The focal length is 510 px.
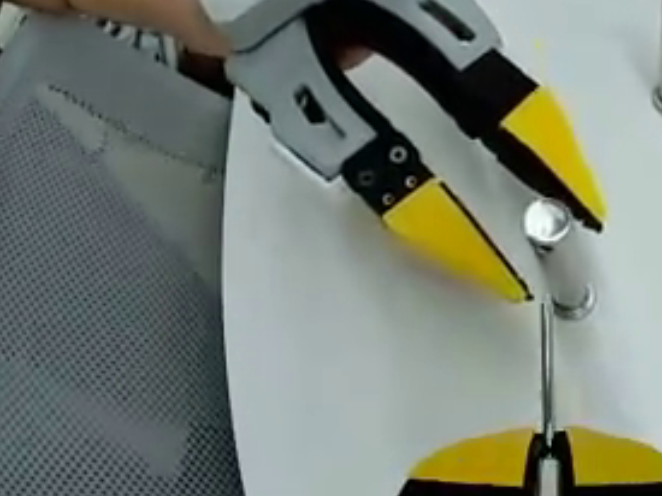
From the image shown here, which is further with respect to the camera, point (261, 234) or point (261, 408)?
point (261, 234)

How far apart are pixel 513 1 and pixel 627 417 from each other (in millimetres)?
237

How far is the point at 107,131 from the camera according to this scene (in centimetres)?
28.1

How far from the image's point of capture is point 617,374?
152mm

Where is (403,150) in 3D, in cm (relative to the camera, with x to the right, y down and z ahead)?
(2.2, -3.0, 15.5)

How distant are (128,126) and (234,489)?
0.209m

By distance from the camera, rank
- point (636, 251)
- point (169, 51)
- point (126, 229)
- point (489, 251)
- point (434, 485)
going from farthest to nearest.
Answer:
point (169, 51), point (126, 229), point (636, 251), point (489, 251), point (434, 485)

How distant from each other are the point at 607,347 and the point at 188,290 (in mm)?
219

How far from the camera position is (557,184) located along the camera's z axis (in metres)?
0.145

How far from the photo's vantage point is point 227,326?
25.3 cm

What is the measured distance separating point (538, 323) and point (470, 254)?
53mm

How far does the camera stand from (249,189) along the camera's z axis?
289 millimetres

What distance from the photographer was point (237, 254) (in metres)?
0.271

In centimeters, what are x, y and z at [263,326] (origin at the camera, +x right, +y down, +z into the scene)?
(-3.4, 3.6, 24.1)

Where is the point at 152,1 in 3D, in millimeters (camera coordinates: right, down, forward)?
(-92, -105, 206)

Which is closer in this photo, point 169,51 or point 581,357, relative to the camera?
point 581,357

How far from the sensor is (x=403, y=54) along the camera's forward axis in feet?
0.582

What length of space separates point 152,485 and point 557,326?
0.205 metres

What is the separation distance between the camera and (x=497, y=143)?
0.157m

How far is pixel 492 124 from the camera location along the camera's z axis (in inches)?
5.92

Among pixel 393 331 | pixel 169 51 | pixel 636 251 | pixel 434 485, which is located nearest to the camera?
pixel 434 485

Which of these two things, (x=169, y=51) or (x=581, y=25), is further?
(x=169, y=51)

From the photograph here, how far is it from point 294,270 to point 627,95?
178 millimetres
